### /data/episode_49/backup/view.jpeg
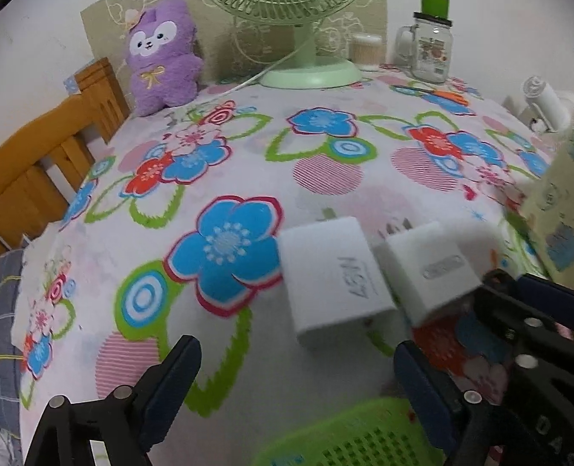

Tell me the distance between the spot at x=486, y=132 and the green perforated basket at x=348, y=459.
0.377 meters.
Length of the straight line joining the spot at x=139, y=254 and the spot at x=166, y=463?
0.143 meters.
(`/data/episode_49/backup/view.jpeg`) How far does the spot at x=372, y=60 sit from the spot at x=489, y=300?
0.486 meters.
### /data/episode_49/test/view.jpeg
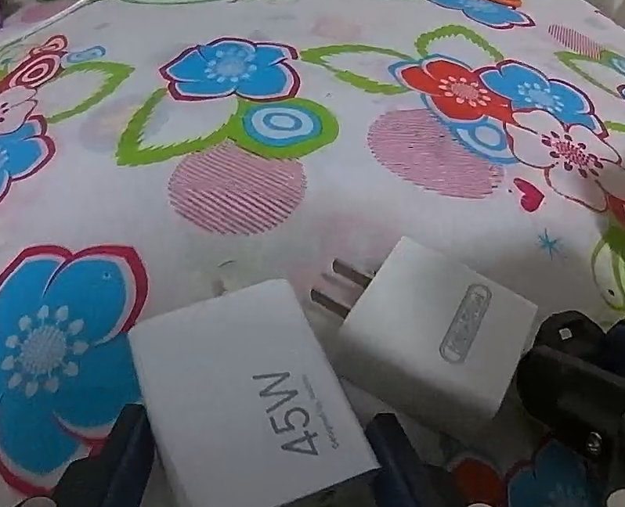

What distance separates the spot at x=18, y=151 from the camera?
0.206 meters.
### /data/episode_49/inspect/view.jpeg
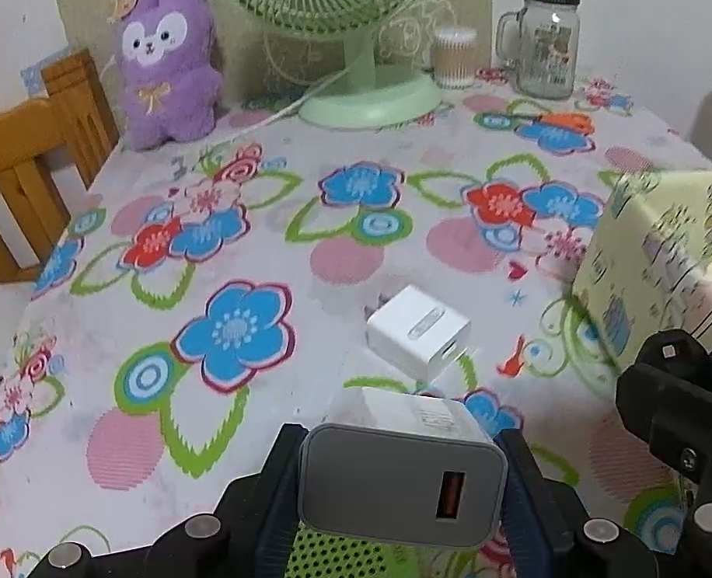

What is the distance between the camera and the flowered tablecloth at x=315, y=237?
0.371 meters.
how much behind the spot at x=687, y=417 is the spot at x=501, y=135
0.385 meters.
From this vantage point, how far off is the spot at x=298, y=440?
0.109 meters.
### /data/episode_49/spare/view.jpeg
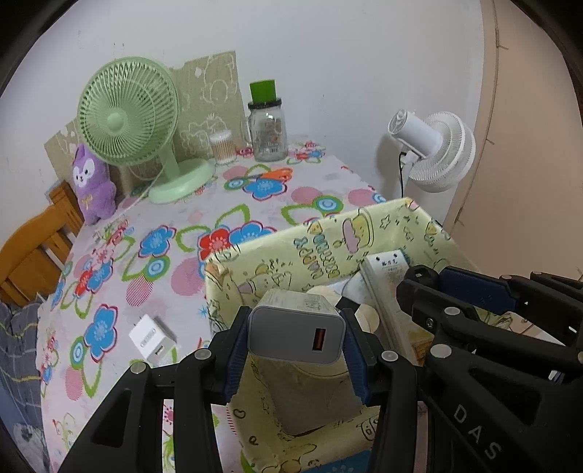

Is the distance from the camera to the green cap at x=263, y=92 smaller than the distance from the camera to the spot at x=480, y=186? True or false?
True.
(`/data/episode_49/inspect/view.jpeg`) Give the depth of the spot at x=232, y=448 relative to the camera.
0.247 meters.
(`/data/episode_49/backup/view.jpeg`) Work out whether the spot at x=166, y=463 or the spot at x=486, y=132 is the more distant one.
The spot at x=486, y=132.
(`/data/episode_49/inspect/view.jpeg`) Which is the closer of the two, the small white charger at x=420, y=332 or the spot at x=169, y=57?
The small white charger at x=420, y=332.
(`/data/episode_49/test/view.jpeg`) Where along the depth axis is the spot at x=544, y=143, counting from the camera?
0.215 meters.
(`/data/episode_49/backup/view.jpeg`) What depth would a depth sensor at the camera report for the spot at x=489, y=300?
0.096 meters.
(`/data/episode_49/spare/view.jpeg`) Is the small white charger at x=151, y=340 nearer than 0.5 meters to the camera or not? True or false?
True.
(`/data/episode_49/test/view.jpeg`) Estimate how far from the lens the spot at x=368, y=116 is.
0.220 meters.
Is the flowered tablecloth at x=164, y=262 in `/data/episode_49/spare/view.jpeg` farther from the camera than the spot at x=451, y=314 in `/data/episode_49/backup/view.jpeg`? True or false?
True.
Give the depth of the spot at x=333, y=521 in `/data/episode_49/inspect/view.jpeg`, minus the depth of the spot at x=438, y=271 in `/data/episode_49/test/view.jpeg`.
-0.031 meters.
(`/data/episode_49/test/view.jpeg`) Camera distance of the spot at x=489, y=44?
0.288 meters.
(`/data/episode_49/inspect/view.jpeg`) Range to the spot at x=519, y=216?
0.365 meters.
